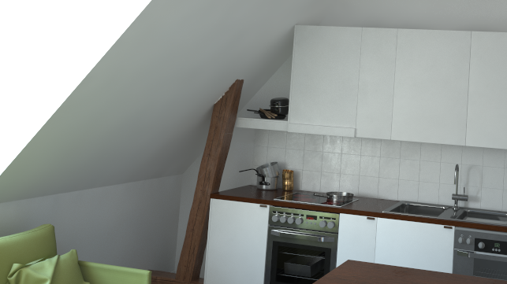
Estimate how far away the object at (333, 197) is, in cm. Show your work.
Opposite edges: (315, 196), (354, 196)
Physical span ≈ 33.0 cm
Span in the image = 354 - 315 = 39 px
Focal length ≈ 700 px
Depth = focal length × physical span / span in the image = 700 × 33.0 / 39 = 592.3 cm
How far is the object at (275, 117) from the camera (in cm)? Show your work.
Opposite edges: (254, 113), (287, 119)
Physical span ≈ 29.2 cm
Span in the image = √((287 - 254)² + (119 - 113)²) = 34 px
Depth = focal length × physical span / span in the image = 700 × 29.2 / 34 = 601.2 cm
